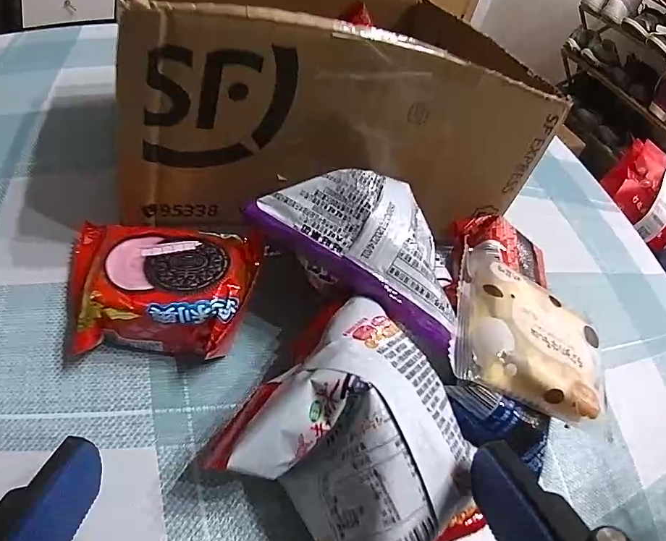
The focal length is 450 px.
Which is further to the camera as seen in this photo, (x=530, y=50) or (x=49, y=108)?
(x=530, y=50)

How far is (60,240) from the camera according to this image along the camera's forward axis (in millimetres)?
215

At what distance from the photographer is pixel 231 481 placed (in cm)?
16.5

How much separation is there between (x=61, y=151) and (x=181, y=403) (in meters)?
0.207

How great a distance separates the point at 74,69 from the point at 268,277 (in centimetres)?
31.0

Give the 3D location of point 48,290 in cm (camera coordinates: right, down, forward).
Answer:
(-14.2, 0.7, 19.2)

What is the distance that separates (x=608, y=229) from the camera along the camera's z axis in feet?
1.394

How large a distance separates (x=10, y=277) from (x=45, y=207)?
0.181ft

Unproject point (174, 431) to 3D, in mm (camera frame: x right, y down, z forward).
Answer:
(-66, 67, 170)

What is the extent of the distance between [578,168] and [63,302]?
0.570 metres

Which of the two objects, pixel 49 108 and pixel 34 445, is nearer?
pixel 34 445

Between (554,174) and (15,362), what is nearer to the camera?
(15,362)

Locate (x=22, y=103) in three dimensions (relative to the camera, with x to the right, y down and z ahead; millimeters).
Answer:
(-255, -151, 293)

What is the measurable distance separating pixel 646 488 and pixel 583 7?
2.250 meters

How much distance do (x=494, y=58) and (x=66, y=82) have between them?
352 millimetres

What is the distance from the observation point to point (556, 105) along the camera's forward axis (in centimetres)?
20.6

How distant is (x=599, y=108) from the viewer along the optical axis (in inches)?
71.49

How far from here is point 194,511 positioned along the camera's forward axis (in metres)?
0.151

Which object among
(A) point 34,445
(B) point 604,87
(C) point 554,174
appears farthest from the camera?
(B) point 604,87

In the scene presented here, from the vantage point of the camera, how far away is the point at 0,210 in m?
0.214

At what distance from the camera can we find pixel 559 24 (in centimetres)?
199.1

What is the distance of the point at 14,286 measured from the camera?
0.186 m

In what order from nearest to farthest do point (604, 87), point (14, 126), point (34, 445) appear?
point (34, 445)
point (14, 126)
point (604, 87)
